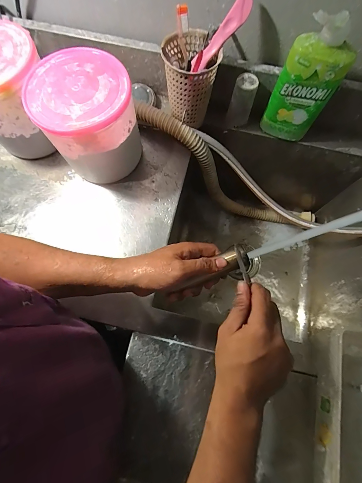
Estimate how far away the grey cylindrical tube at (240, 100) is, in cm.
50.9
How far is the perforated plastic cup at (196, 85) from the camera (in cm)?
47.8
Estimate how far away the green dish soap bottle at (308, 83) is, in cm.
44.2
